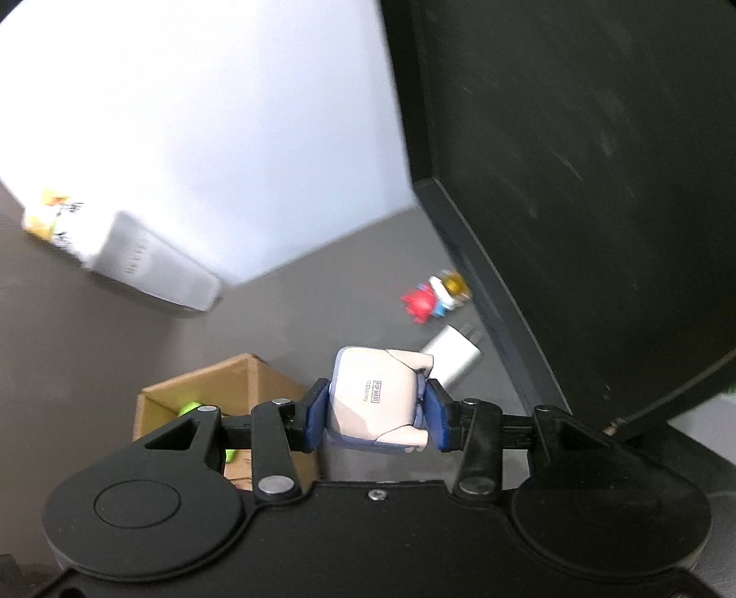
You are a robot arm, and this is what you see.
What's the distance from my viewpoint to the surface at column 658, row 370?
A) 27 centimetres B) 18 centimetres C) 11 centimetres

C

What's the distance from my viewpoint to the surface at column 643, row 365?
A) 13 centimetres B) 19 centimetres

A

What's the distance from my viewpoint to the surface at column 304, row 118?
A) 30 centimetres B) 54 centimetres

A

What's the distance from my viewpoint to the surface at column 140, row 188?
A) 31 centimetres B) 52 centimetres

A

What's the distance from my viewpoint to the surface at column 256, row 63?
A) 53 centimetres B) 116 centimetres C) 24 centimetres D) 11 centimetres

C

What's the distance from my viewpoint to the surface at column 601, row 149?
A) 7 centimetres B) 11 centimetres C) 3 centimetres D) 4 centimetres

B

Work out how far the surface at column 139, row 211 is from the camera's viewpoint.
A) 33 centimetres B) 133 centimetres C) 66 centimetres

A

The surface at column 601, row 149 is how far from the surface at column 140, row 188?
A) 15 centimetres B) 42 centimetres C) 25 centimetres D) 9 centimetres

B

